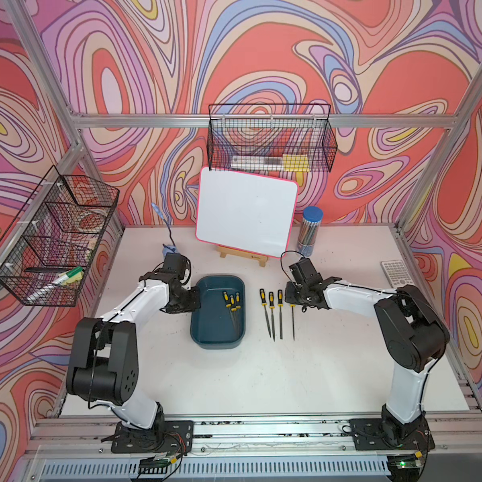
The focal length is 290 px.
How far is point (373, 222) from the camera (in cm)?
126.3
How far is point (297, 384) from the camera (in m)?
0.84
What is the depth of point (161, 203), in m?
1.18
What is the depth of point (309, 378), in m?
0.85
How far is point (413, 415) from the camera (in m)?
0.63
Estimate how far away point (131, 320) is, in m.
0.50
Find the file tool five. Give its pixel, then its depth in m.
(237, 295), 1.001 m
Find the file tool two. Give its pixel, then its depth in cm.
(271, 298), 99.9 cm
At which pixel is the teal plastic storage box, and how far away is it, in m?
(213, 325), 0.922 m
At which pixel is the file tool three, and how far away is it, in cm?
(279, 292), 101.2 cm
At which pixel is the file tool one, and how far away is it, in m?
(264, 303), 0.990 m
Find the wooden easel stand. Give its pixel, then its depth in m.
(223, 252), 1.103 m
